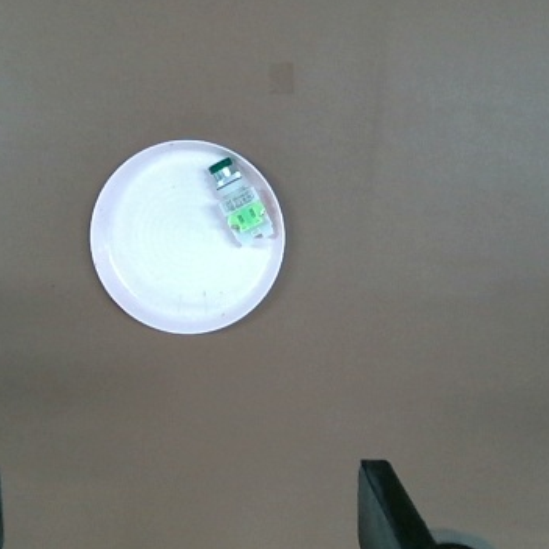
is the white plate at (173,267) thinner than 30 centimetres across
Answer yes or no. -> yes
At what distance from the camera does the white plate at (173,267) appear in centimetres? No need to be exact. Just the number. -> 59
